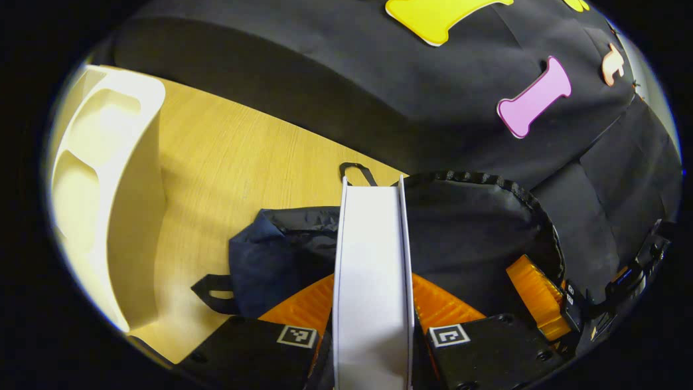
<question>camera to the white book seen at (372, 278) distance pls
In millimeters, please.</question>
<answer>99 mm</answer>
<question>Which is nearer to the camera, would you say: the wooden table seen at (231, 151) or the spot at (215, 247)?</question>
<answer>the spot at (215, 247)</answer>
<question>the spot at (320, 35) further from lens than the spot at (303, 335)</question>
<answer>yes</answer>
<question>Please tell me the depth of the spot at (421, 51) as seen from the camera. In millimeters, please.</question>
<answer>311 mm</answer>
<question>Could you estimate how far the spot at (370, 295) is from the camera? In millimeters, please.</question>
<answer>93 mm</answer>
<question>Estimate the distance from the camera to the spot at (362, 242). In millimeters, please.</question>
<answer>112 mm</answer>
<question>Tell me how far into the scene the spot at (402, 98) sits, measured from the camera. In millimeters, please.</question>
<answer>406 mm</answer>
